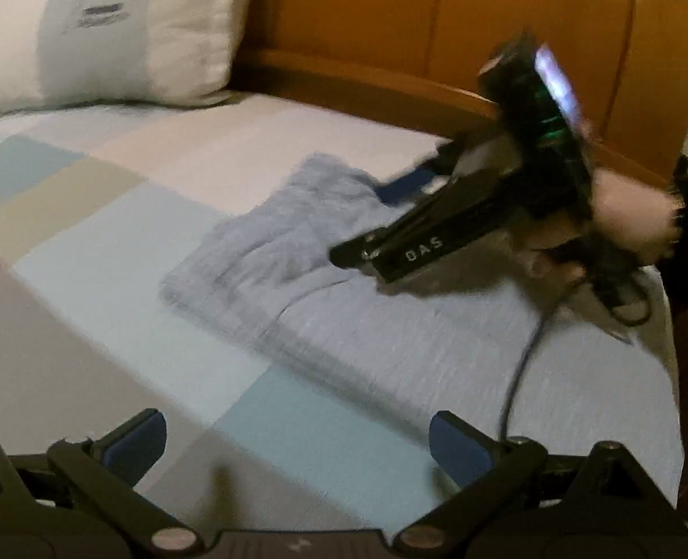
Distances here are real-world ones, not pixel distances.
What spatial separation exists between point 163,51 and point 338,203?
1.329ft

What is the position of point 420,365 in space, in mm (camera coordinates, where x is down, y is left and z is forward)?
(45, -41, 219)

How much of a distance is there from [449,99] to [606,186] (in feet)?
1.159

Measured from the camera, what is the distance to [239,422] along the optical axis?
206 millimetres

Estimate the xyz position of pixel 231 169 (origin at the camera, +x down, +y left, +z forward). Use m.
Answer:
(-0.115, 0.114, 0.417)

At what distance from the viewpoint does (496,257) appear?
294 millimetres

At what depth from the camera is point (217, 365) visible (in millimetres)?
232

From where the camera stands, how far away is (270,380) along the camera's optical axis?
0.230 metres

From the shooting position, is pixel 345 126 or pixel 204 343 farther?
pixel 345 126

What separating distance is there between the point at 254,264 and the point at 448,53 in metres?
0.430

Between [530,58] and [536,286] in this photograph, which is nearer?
[530,58]

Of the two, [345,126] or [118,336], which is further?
[345,126]

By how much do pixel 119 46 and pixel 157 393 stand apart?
53.9cm

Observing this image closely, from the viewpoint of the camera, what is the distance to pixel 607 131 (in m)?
0.449

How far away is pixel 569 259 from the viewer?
24.6 cm

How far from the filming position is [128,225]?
0.327 m

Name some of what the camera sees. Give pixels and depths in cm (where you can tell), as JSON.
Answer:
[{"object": "wooden headboard", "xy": [417, 5], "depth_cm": 48.6}, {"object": "cable", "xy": [522, 364]}, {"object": "light grey-blue garment", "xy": [270, 249], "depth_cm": 26.8}, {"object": "patchwork bedspread", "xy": [48, 272], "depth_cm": 27.1}, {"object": "pale pillow", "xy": [99, 28], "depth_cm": 47.4}]

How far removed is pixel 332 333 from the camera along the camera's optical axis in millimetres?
230
